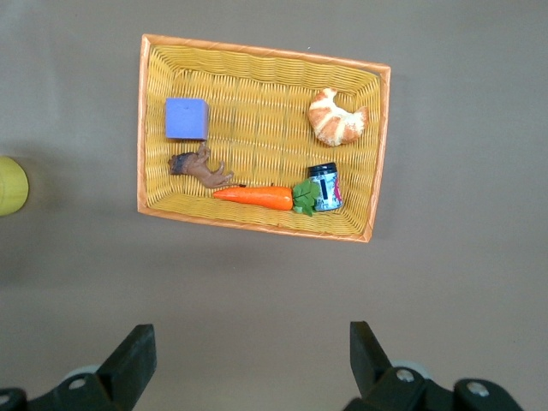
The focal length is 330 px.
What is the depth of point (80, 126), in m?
0.591
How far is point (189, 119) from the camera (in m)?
0.525
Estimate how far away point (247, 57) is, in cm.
52.3
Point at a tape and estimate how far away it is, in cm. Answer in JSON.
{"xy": [10, 184], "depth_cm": 57.0}
